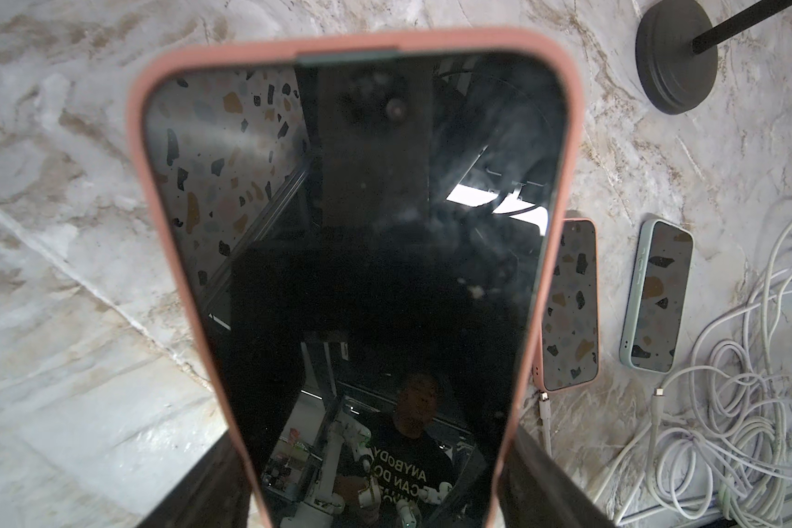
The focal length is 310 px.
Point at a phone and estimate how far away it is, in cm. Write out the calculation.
Location: (653, 315)
Edge pixels: (644, 369), (670, 223)
Apparent size = √((670 − 644)² + (369 − 223)²) = 148 px
Actual size ≈ 14.7 cm
Distance from the camera = focal length × actual size ÷ apparent size = 310 × 14.7 ÷ 148 = 30.8 cm
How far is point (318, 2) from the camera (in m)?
0.222
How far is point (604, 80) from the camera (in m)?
0.313
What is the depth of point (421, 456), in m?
0.081
